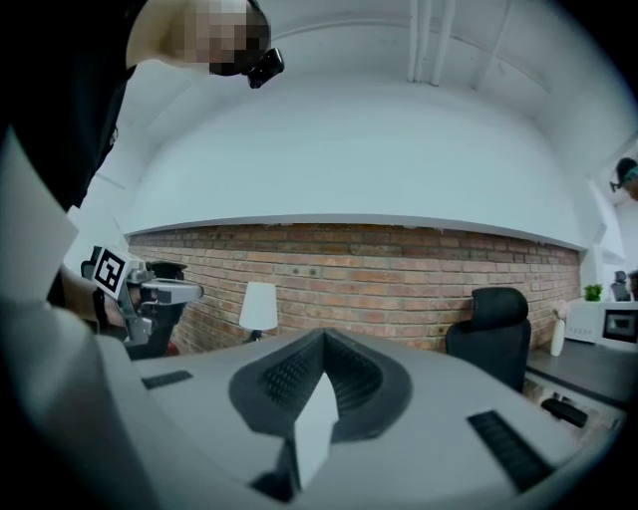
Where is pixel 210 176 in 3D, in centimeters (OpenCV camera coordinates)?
(-75.0, -52.6, 78.9)

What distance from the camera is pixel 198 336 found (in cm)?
75.1

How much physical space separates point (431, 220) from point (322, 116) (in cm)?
86.9

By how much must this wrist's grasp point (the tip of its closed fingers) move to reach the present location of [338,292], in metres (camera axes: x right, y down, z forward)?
(0.070, 0.108, 0.550)

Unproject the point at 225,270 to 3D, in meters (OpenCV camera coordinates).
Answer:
(-0.581, 0.084, 0.795)

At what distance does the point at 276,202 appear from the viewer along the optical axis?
64.2cm

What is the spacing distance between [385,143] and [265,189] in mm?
631

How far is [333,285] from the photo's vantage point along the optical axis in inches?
26.23

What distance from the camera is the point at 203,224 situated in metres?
0.792

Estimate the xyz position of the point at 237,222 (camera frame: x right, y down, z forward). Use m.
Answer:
(-0.474, -0.184, 0.749)

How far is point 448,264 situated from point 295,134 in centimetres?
105.3

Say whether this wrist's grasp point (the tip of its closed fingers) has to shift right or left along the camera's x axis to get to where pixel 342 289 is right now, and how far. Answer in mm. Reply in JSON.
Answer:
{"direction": "right", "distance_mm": 87}

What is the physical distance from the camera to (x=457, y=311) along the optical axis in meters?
0.532

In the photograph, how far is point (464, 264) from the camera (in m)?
0.563

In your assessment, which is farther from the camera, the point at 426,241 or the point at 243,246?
the point at 243,246

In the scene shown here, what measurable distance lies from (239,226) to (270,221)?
270 millimetres

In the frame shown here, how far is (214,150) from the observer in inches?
33.38

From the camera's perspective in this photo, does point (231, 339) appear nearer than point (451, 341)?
No

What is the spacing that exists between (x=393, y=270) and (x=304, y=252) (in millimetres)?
417

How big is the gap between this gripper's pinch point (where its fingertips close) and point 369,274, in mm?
578

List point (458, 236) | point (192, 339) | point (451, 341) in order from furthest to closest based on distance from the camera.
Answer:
point (192, 339), point (458, 236), point (451, 341)

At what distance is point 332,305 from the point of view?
650mm

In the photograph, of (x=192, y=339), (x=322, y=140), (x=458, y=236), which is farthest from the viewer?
(x=192, y=339)

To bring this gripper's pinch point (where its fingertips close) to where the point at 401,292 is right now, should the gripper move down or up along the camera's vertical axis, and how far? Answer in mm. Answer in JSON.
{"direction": "down", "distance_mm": 104}

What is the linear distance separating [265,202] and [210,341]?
88.9 cm

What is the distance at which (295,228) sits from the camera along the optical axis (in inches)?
29.66

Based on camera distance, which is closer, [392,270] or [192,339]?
[392,270]
